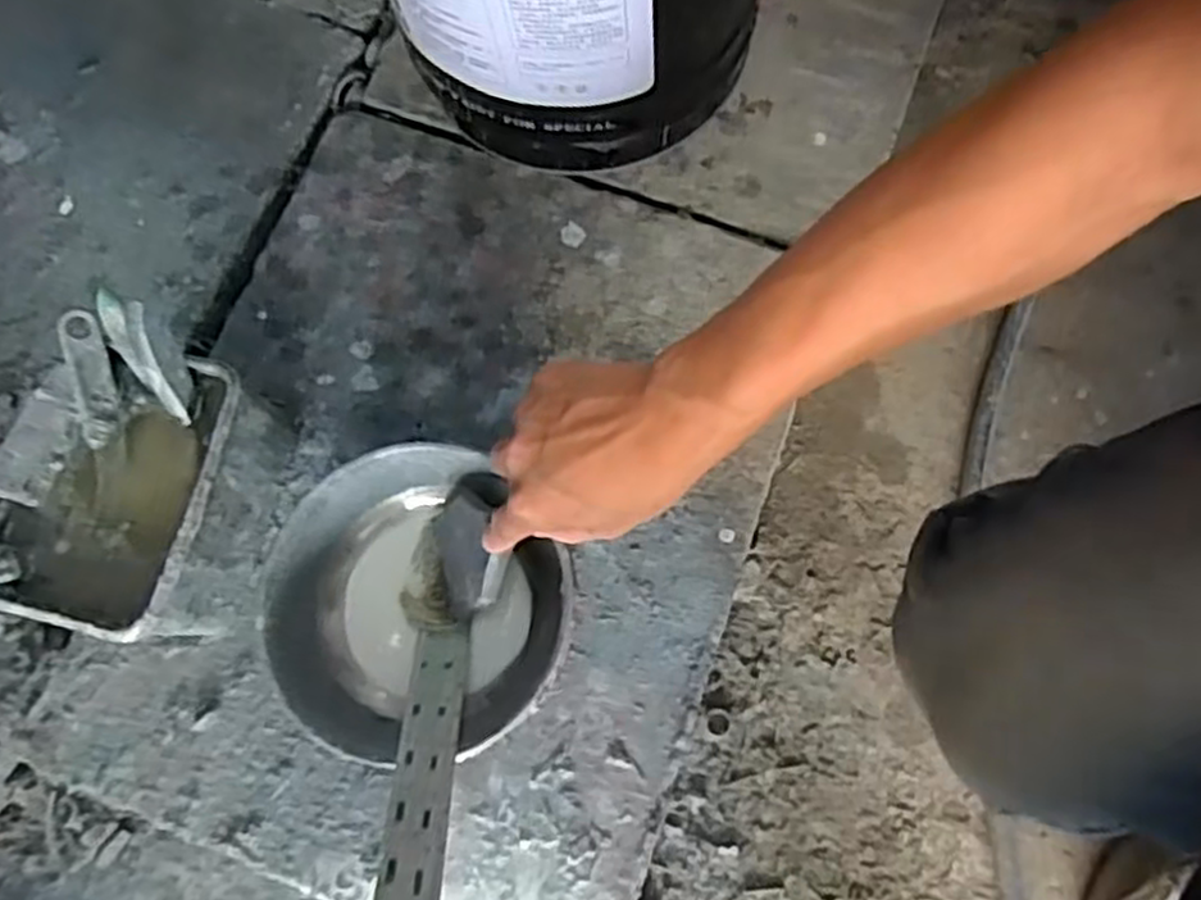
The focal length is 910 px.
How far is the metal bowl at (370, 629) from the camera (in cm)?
54.9
